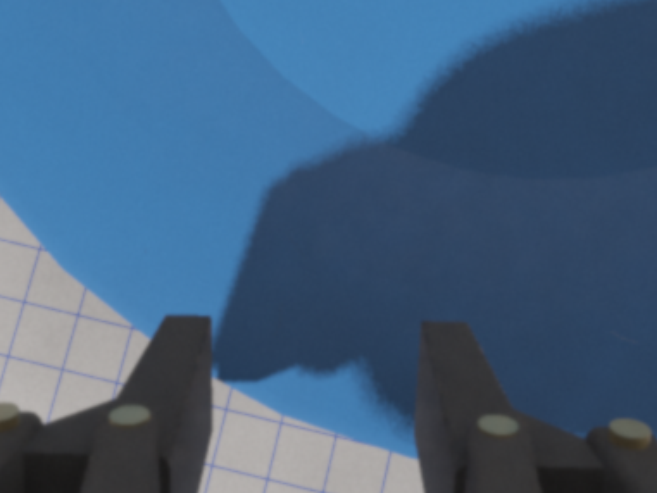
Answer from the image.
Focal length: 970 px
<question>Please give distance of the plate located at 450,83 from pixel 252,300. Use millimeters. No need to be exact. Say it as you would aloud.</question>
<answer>Sixty-one millimetres.</answer>
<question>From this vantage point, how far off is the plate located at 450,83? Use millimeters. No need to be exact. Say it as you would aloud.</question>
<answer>One hundred ninety-four millimetres.</answer>
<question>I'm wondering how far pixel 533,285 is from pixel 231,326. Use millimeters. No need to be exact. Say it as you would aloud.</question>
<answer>Fifty-seven millimetres.</answer>
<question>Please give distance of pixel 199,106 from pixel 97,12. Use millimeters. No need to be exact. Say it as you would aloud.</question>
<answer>Twenty-seven millimetres.</answer>
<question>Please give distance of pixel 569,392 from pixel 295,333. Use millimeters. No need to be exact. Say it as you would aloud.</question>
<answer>Fifty millimetres.</answer>
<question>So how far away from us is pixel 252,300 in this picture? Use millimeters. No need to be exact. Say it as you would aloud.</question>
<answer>One hundred seventy-four millimetres.</answer>
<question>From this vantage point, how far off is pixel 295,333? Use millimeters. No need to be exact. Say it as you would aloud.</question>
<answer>One hundred seventy-two millimetres.</answer>
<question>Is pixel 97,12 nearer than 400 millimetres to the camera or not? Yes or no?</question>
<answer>Yes.</answer>
